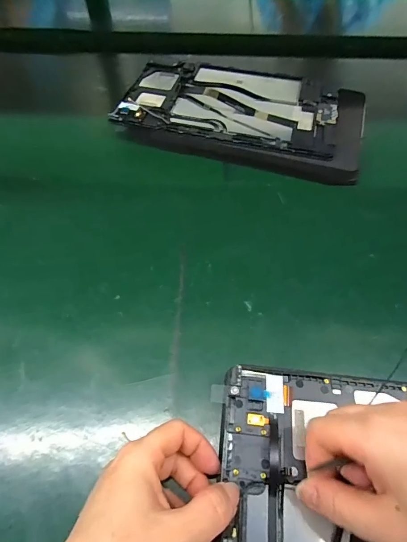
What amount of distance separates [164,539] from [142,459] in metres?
0.034

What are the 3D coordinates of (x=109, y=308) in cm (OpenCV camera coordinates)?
(-7.3, 2.9, 26.7)

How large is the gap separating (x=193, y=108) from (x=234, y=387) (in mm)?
311

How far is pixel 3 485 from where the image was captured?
203 mm

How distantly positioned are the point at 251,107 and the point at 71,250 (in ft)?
0.836

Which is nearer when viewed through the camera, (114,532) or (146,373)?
(114,532)

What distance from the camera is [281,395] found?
0.676 feet

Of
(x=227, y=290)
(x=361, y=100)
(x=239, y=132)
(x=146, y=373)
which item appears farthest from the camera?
(x=361, y=100)

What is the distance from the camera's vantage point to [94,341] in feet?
0.830

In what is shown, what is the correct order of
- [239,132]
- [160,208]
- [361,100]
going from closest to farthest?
[160,208], [239,132], [361,100]

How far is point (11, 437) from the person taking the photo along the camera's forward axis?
0.215 meters

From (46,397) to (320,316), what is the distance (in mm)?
204

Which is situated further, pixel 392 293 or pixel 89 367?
pixel 392 293

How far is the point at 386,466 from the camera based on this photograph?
143mm

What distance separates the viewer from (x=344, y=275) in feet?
0.933

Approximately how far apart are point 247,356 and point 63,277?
16.2 cm

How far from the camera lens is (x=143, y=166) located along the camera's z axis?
35.7cm

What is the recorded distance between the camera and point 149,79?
0.422 meters

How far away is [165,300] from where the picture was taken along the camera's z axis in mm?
270

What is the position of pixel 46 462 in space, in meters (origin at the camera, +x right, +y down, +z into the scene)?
(-0.095, 0.117, 0.208)

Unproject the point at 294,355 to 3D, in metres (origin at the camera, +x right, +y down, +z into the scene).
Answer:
(0.064, 0.059, 0.242)

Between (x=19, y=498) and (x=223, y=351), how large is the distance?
0.150 m

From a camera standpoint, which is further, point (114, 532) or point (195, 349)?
point (195, 349)
